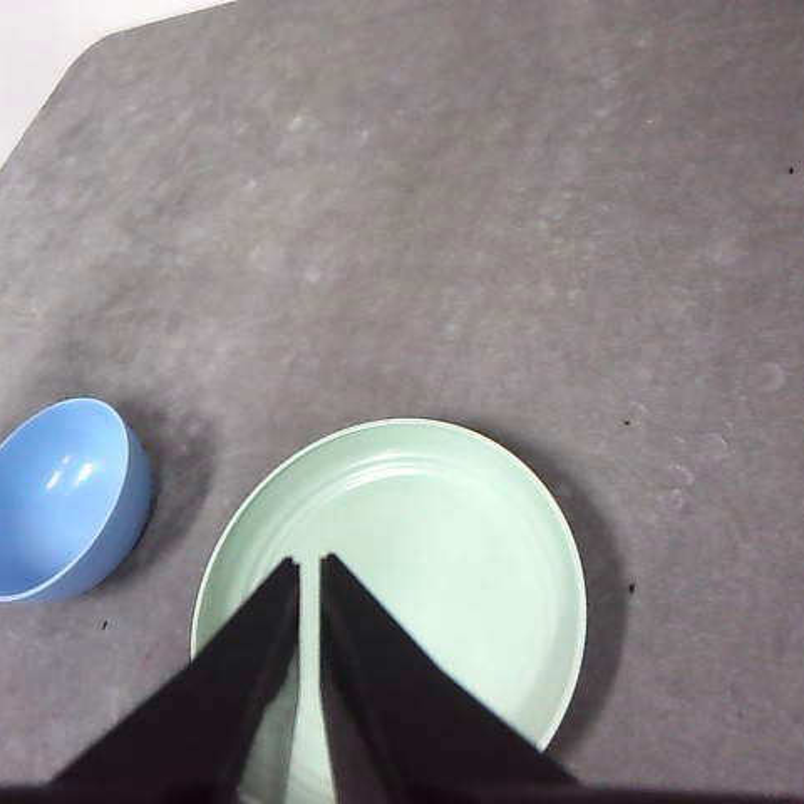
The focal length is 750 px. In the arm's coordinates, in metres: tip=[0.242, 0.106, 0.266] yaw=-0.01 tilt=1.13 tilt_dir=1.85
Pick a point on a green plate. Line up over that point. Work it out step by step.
Green plate: pixel (432, 511)
Where the gripper would land: below the picture
Gap right in the picture ≈ -0.057 m
Gap up in the picture ≈ 0.145 m
Picture right, in the arm's axes = (cos(yaw), sin(yaw)) = (cos(-0.01), sin(-0.01)) = (1.000, -0.010)
Picture up, in the arm's axes = (-sin(yaw), cos(yaw)) = (0.010, 1.000)
Move = gap right × picture right + gap up × picture up = -0.057 × (1.000, -0.010) + 0.145 × (0.010, 1.000) = (-0.056, 0.146) m
Target = tip + move = (0.242, 0.106) + (-0.056, 0.146) = (0.186, 0.252) m
Length of the move = √((-0.056)² + 0.146²) = 0.156 m
Lined up before the move (within 0.02 m)? 0.156 ≥ 0.02, so no
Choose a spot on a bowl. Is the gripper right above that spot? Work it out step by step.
Bowl: pixel (56, 506)
Where the gripper would land: below the picture
Gap right in the picture ≈ -0.320 m
Gap up in the picture ≈ 0.214 m
Picture right, in the arm's axes = (cos(yaw), sin(yaw)) = (cos(-0.01), sin(-0.01)) = (1.000, -0.010)
Picture up, in the arm's axes = (-sin(yaw), cos(yaw)) = (0.010, 1.000)
Move = gap right × picture right + gap up × picture up = -0.320 × (1.000, -0.010) + 0.214 × (0.010, 1.000) = (-0.318, 0.217) m
Target = tip + move = (0.242, 0.106) + (-0.318, 0.217) = (-0.076, 0.323) m
Length of the move = √((-0.318)² + 0.217²) = 0.385 m
Lined up (within 0.02 m)? 0.385 ≥ 0.02, so no
